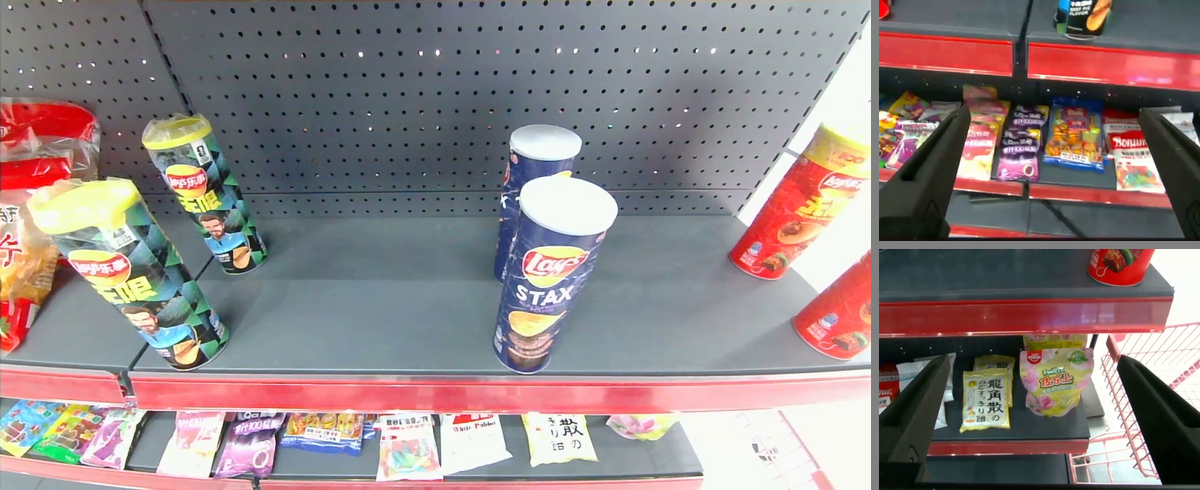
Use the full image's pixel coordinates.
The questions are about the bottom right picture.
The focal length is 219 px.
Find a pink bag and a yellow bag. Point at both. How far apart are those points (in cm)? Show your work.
Pink bag: pixel (1056, 379), depth ≈ 54.0 cm
Yellow bag: pixel (987, 399), depth ≈ 63.8 cm
Offset in the image plane ≈ 19.5 cm
Depth offset = 63.8 - 54.0 = 9.8 cm
Straight-line distance = √(offset in the image plane² + depth offset²) = √(19.5² + 9.8²) = 21.8 cm
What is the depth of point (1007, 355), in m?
0.77
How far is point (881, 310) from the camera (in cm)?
24.3
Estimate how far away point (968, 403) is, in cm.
62.6
